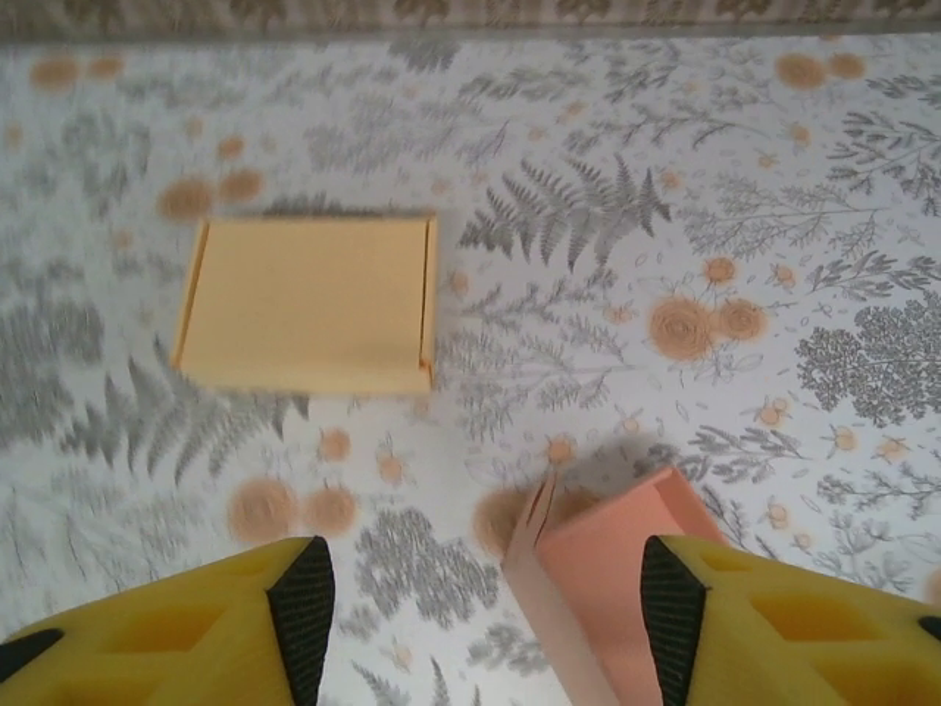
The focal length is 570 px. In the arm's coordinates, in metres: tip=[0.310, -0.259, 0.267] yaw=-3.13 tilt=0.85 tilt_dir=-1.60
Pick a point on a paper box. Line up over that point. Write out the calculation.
Paper box: pixel (574, 572)
Going straight down, the gripper lands at: (469, 586)
Gap right in the image ≈ 0.060 m
Gap up in the image ≈ 0.006 m
Image right, in the arm's axes = (cos(yaw), sin(yaw)) = (cos(-3.13), sin(-3.13)) = (-1.000, -0.012)
Image up, in the arm's axes = (-sin(yaw), cos(yaw)) = (0.012, -1.000)
Move = gap right × image right + gap up × image up = 0.060 × (-1.000, -0.012) + 0.006 × (0.012, -1.000) = (-0.060, -0.007) m
Target = tip + move = (0.310, -0.259) + (-0.060, -0.007) = (0.250, -0.266) m
Distance to move = √((-0.060)² + (-0.007)²) = 0.060 m
Already lined up (within 0.02 m)? 0.060 ≥ 0.02, so no
